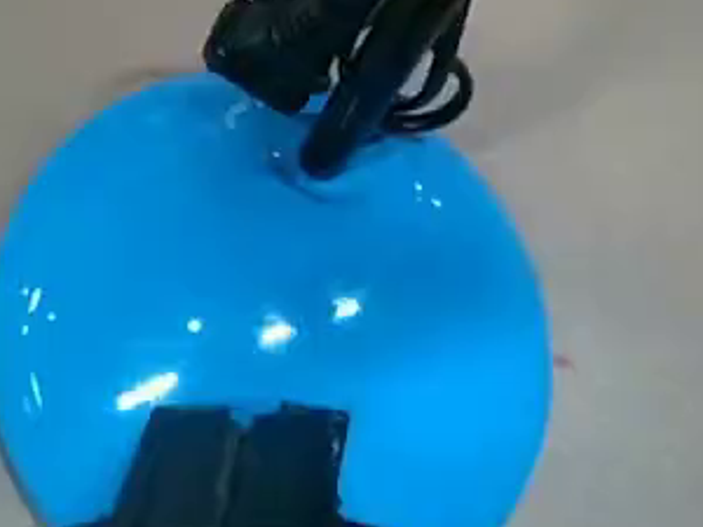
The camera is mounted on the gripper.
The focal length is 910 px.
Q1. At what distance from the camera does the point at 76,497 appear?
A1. It's roughly 19.3 cm from the lens.

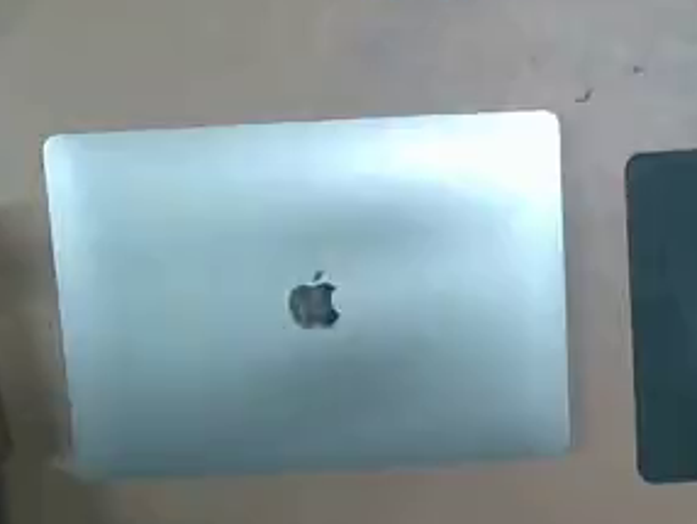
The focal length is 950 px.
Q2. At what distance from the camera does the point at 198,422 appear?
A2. It's roughly 59.8 cm from the lens.

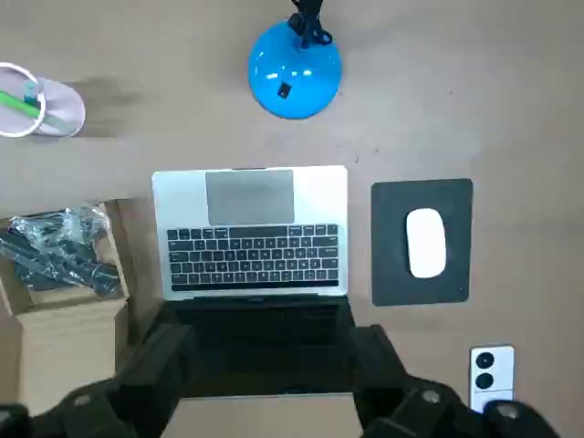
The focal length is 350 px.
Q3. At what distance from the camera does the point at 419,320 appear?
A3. It's roughly 59.8 cm from the lens.

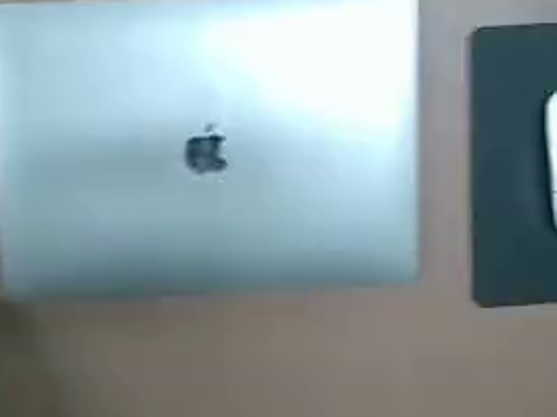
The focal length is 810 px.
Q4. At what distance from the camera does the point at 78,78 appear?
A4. It's roughly 56.9 cm from the lens.

